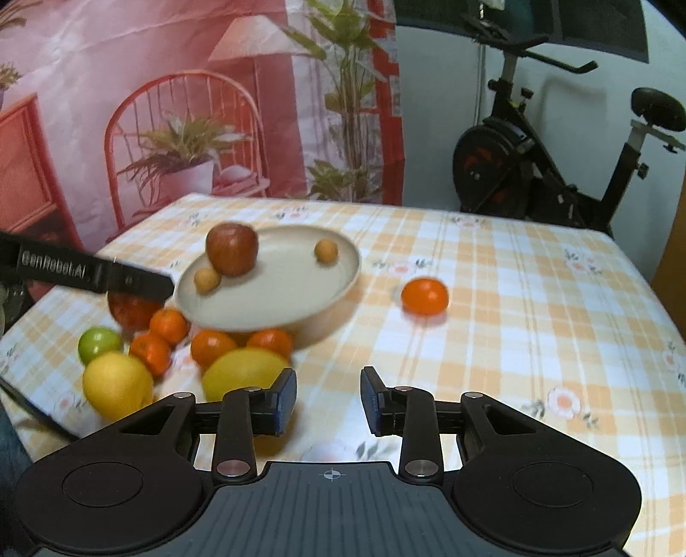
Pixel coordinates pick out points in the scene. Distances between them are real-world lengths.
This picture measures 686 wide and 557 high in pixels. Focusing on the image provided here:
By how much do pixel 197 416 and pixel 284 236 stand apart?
0.335 meters

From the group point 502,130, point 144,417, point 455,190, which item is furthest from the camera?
point 455,190

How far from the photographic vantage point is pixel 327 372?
24.2cm

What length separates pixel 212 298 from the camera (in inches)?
12.90

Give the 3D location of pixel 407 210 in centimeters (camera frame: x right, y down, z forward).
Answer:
(12.6, -14.1, 48.0)

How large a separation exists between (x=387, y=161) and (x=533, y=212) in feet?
2.083

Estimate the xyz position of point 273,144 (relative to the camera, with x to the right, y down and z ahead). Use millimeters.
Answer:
(-148, -422, 786)

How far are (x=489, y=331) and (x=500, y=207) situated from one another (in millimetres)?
1174

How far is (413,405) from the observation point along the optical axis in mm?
88

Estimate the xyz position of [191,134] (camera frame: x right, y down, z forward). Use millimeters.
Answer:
(-332, -402, 653)

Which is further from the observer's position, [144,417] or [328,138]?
[328,138]

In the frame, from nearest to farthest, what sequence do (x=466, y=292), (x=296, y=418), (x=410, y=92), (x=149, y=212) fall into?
(x=296, y=418) → (x=466, y=292) → (x=149, y=212) → (x=410, y=92)

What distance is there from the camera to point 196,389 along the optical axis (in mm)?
238

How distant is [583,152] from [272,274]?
1357 millimetres

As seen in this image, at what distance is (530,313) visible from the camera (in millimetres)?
264

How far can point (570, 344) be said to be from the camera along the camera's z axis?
8.83 inches

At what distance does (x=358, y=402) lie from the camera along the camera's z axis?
217mm

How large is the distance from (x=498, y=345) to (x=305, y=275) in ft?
0.683

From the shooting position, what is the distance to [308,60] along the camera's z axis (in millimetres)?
694

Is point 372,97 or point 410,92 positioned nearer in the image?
point 372,97

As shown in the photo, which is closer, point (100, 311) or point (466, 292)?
point (466, 292)

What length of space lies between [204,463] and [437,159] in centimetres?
160.2

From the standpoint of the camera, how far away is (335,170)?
922 mm
